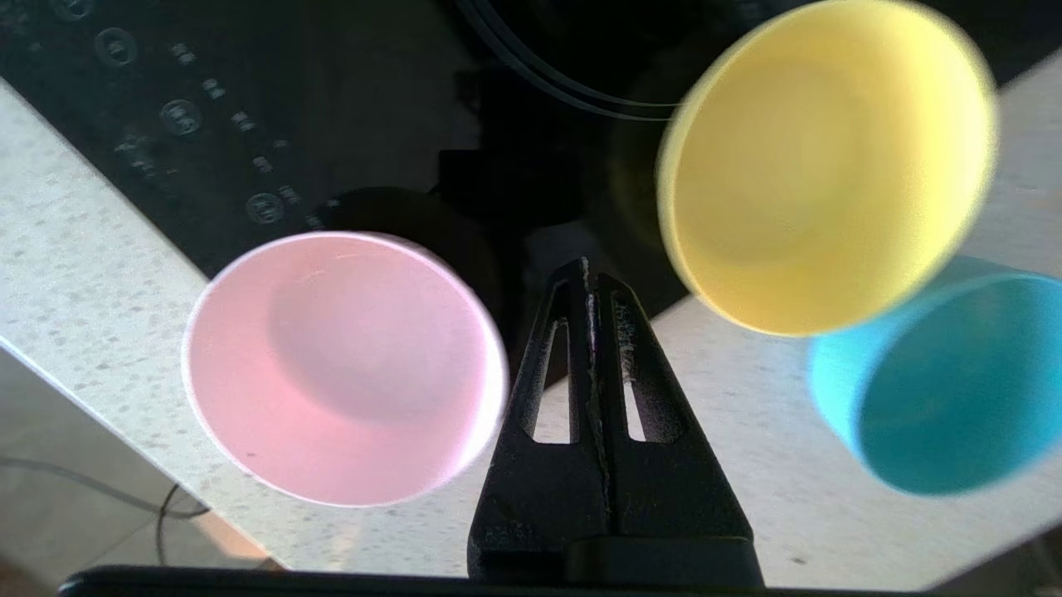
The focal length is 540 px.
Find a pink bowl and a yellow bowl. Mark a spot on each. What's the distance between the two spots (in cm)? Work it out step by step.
Pink bowl: at (344, 369), depth: about 26.2 cm
Yellow bowl: at (825, 161), depth: about 22.6 cm
Gap in the image plane: about 23.5 cm
Depth gap = 26.2 - 22.6 = 3.6 cm
Straight-line distance = sqrt(gap in the image plane^2 + depth gap^2) = sqrt(23.5^2 + 3.6^2) = 23.8 cm
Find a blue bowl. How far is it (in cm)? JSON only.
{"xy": [946, 390], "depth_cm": 27.9}
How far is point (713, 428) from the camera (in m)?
0.288
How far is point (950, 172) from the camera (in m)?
0.195
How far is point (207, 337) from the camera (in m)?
0.217
